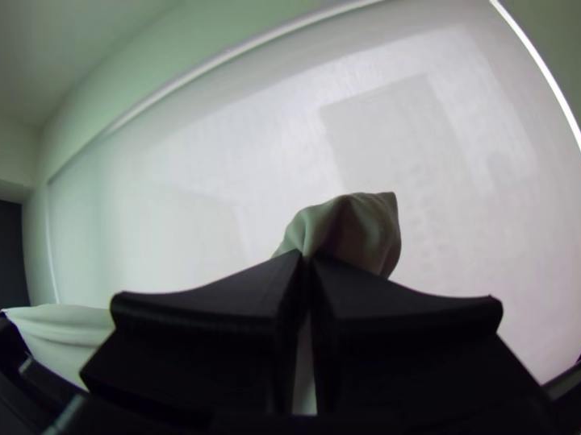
<question>What depth does the camera see pixel x=102, y=158 at?</question>
<answer>approx. 67.1 centimetres</answer>
<question>From where this photo was taken, how far away is pixel x=114, y=12?</question>
<answer>approx. 53.4 centimetres</answer>
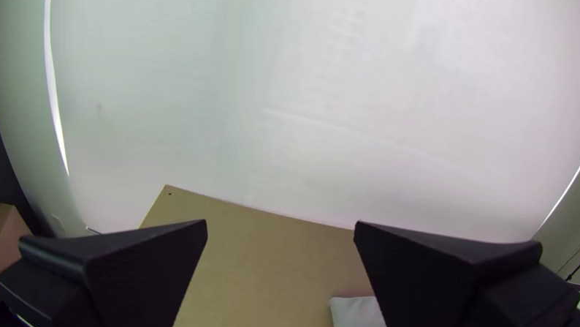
<question>What depth does the camera see pixel x=175, y=121 at?</question>
<answer>approx. 48.4 centimetres</answer>
<question>From where this photo was taken, how far away is pixel x=456, y=55?</question>
<answer>approx. 38.3 centimetres</answer>
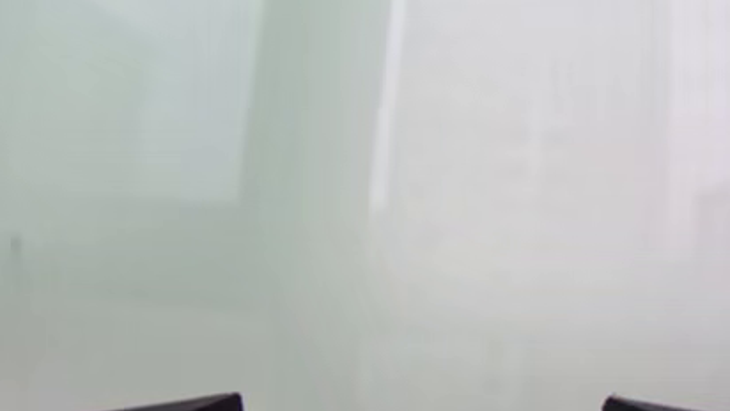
<question>What depth does the camera see pixel x=691, y=153 at?</question>
<answer>approx. 55.9 centimetres</answer>
<question>From where this photo was taken, how far away is pixel x=105, y=181?</question>
<answer>approx. 60.0 centimetres</answer>
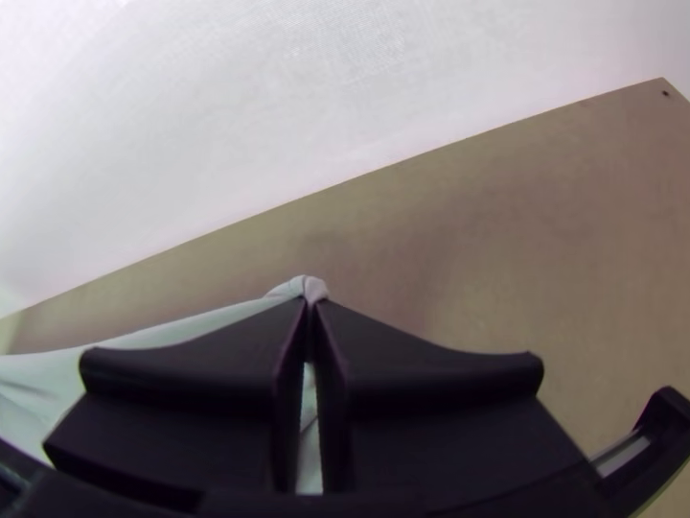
<question>What depth does the camera see pixel x=186, y=254 at?</question>
<answer>approx. 23.3 centimetres</answer>
<question>From where this photo was taken, how far away is pixel x=37, y=331?</question>
<answer>approx. 28.5 centimetres</answer>
